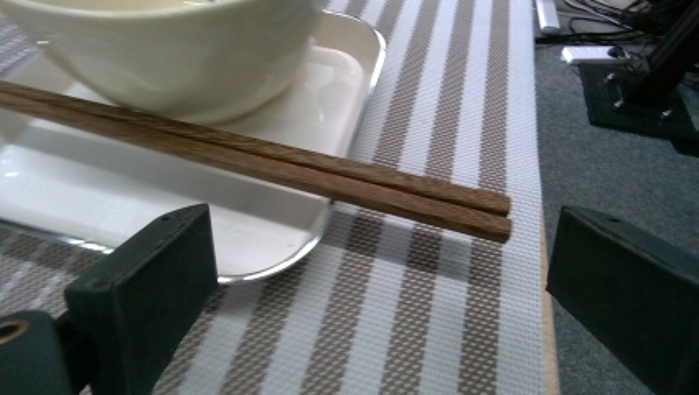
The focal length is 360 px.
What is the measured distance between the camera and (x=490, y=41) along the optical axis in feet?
0.694

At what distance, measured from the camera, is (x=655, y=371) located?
2.54 inches

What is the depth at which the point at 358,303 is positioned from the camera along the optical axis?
0.121m

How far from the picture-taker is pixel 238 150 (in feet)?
0.409

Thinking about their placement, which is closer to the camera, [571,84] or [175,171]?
[175,171]

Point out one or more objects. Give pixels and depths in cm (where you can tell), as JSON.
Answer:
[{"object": "tray", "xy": [165, 204]}, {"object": "placemat", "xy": [412, 313], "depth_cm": 12.0}, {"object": "chopsticks", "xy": [272, 162], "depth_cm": 12.1}, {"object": "bowl", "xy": [165, 50], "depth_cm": 10.3}]

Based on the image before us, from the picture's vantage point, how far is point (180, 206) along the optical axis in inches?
5.43

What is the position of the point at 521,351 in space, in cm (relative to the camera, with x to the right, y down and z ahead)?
(5.5, 5.0, 11.4)

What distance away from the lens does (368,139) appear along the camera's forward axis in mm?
164

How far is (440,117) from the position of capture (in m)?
0.173

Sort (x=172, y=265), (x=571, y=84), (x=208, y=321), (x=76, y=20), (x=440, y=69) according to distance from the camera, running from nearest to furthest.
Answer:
(x=172, y=265), (x=76, y=20), (x=208, y=321), (x=440, y=69), (x=571, y=84)

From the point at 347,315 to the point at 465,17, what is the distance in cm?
20.2

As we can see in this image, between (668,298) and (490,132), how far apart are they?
0.117m

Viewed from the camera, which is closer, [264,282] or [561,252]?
[561,252]

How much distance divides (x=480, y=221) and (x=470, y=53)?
0.439 feet

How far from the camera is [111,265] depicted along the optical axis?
0.061 metres

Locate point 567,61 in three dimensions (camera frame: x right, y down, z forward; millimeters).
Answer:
(745, -461, 1210)

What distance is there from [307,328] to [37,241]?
10.5cm
